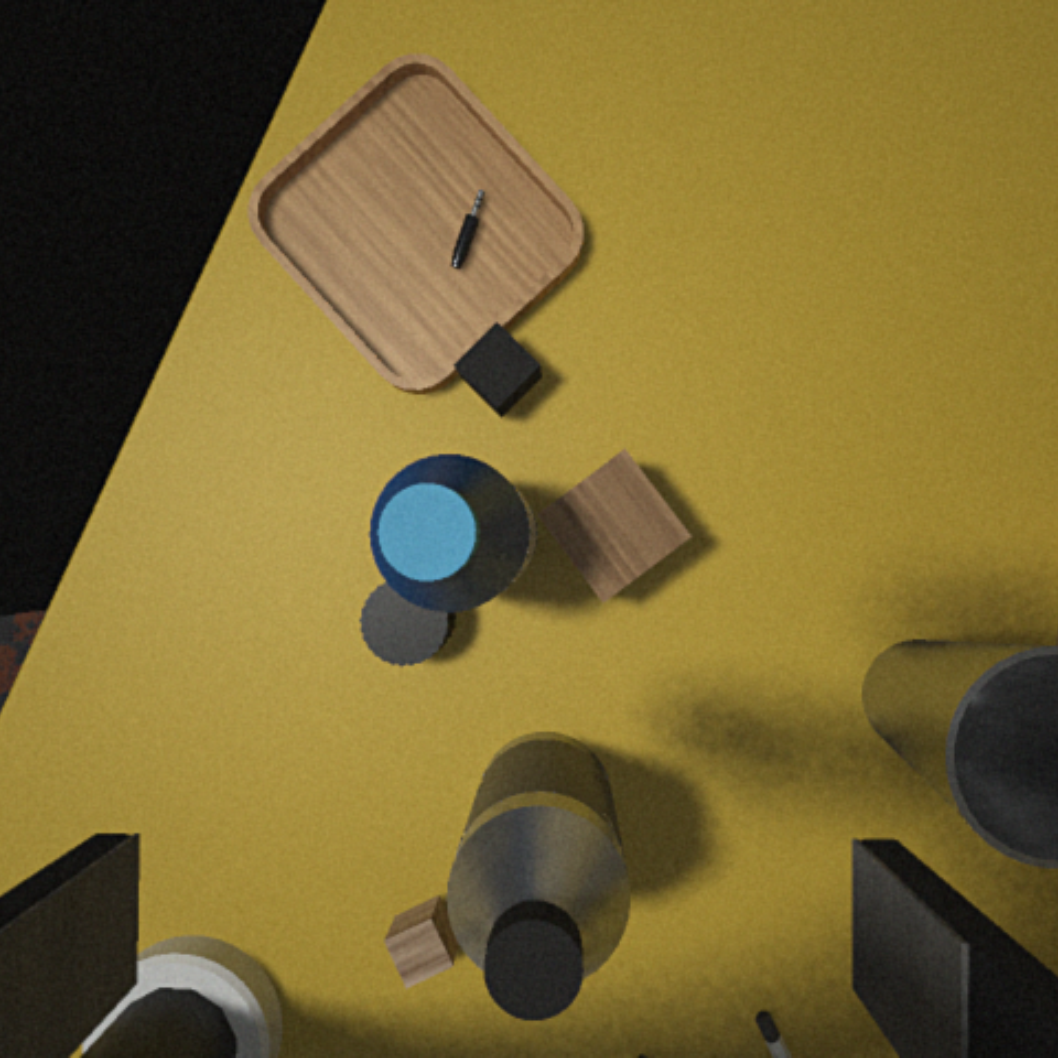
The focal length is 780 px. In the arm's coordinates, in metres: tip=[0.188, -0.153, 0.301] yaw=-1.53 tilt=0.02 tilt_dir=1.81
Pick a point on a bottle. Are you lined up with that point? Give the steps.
Bottle: pixel (541, 876)
Where the gripper would land: (542, 651)
Offset right in the image ≈ 0.003 m
Offset up in the image ≈ -0.054 m
Image right, in the arm's axes = (cos(yaw), sin(yaw)) = (cos(-1.53), sin(-1.53)) = (0.041, -0.999)
Image up, in the arm's axes = (-sin(yaw), cos(yaw)) = (0.999, 0.041)
Move = offset right × image right + offset up × image up = 0.003 × (0.041, -0.999) + (-0.054) × (0.999, 0.041) = (-0.054, -0.005) m
Target = tip + move = (0.188, -0.153) + (-0.054, -0.005) = (0.134, -0.158) m
Distance to move = √((-0.054)² + (-0.005)²) = 0.054 m
Lined up (within 0.02 m)? 0.054 ≥ 0.02, so no
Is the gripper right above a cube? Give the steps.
Cube: pixel (613, 525)
Where the gripper would land: (542, 651)
Offset right in the image ≈ 0.032 m
Offset up in the image ≈ 0.063 m
Image right, in the arm's axes = (cos(yaw), sin(yaw)) = (cos(-1.53), sin(-1.53)) = (0.041, -0.999)
Image up, in the arm's axes = (-sin(yaw), cos(yaw)) = (0.999, 0.041)
Move = offset right × image right + offset up × image up = 0.032 × (0.041, -0.999) + 0.063 × (0.999, 0.041) = (0.064, -0.029) m
Target = tip + move = (0.188, -0.153) + (0.064, -0.029) = (0.252, -0.182) m
Distance to move = √(0.064² + (-0.029)²) = 0.070 m
Lined up (within 0.02 m)? 0.070 ≥ 0.02, so no
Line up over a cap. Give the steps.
Cap: pixel (402, 629)
Where the gripper would land: (542, 651)
Offset right in the image ≈ -0.064 m
Offset up in the image ≈ 0.015 m
Image right, in the arm's axes = (cos(yaw), sin(yaw)) = (cos(-1.53), sin(-1.53)) = (0.041, -0.999)
Image up, in the arm's axes = (-sin(yaw), cos(yaw)) = (0.999, 0.041)
Move = offset right × image right + offset up × image up = -0.064 × (0.041, -0.999) + 0.015 × (0.999, 0.041) = (0.012, 0.065) m
Target = tip + move = (0.188, -0.153) + (0.012, 0.065) = (0.200, -0.088) m
Distance to move = √(0.012² + 0.065²) = 0.066 m
Lined up to begin with (within 0.02 m)? 0.066 ≥ 0.02, so no
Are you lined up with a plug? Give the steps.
Plug: pixel (466, 232)
Where the gripper would land: (542, 651)
Offset right in the image ≈ -0.039 m
Offset up in the image ≈ 0.206 m
Image right, in the arm's axes = (cos(yaw), sin(yaw)) = (cos(-1.53), sin(-1.53)) = (0.041, -0.999)
Image up, in the arm's axes = (-sin(yaw), cos(yaw)) = (0.999, 0.041)
Move = offset right × image right + offset up × image up = -0.039 × (0.041, -0.999) + 0.206 × (0.999, 0.041) = (0.204, 0.047) m
Target = tip + move = (0.188, -0.153) + (0.204, 0.047) = (0.392, -0.106) m
Distance to move = √(0.204² + 0.047²) = 0.209 m
Lined up (within 0.02 m)? 0.209 ≥ 0.02, so no
